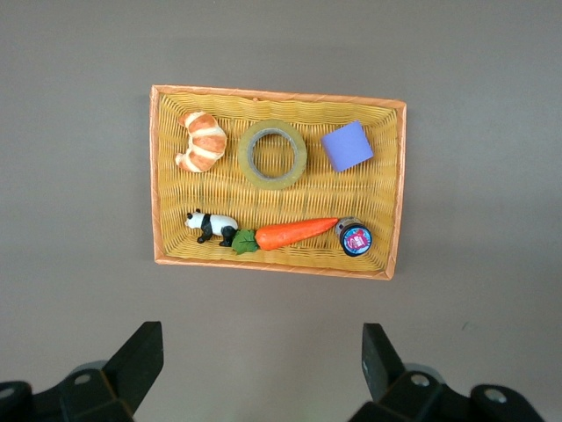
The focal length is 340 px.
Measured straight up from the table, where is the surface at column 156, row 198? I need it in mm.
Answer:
50 mm.
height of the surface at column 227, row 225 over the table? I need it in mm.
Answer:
32 mm.
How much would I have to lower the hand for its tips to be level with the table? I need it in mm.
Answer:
445 mm.
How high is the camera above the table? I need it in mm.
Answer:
598 mm.
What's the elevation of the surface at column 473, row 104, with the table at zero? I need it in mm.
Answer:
0 mm.
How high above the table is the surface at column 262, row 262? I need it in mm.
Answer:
51 mm.
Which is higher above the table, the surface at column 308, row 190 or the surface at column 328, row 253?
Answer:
The surface at column 328, row 253.
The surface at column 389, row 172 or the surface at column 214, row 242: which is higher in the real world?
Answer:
The surface at column 389, row 172.
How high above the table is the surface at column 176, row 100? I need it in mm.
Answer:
38 mm.
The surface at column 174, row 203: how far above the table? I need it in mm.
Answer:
19 mm.
